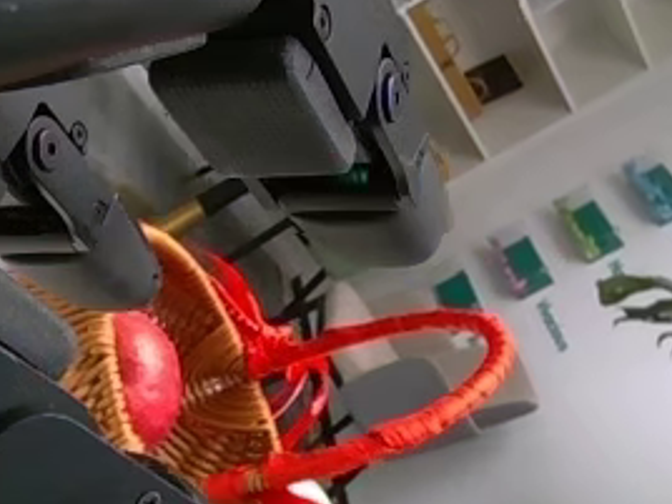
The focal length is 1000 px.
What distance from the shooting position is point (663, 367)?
3.194 m

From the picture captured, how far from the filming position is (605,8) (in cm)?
413.5

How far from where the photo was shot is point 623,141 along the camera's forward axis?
390.3cm

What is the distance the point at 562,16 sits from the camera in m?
4.155

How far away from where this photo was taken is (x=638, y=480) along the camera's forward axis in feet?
9.846

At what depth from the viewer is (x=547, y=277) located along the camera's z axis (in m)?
3.666

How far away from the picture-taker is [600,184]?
150.46 inches

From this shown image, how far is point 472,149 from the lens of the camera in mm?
4298

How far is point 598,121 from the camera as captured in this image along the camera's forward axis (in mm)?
4042
